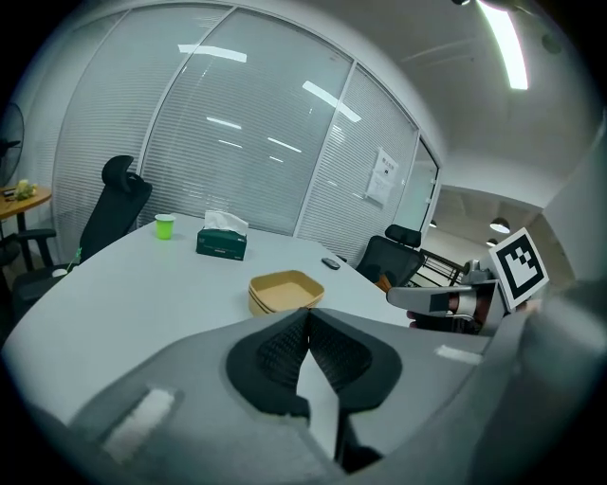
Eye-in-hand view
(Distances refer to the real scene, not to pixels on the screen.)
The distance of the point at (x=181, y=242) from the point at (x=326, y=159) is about 980 millimeters.
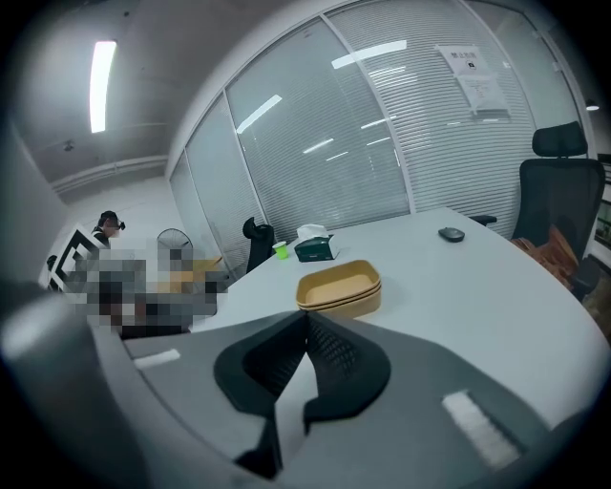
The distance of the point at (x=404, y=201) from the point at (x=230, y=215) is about 1572 millimeters.
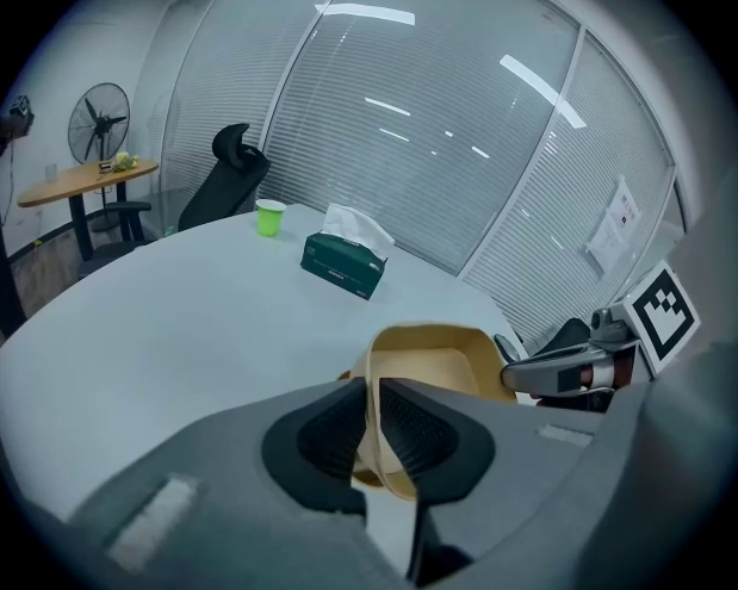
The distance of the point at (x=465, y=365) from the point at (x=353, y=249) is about 259 millimeters.
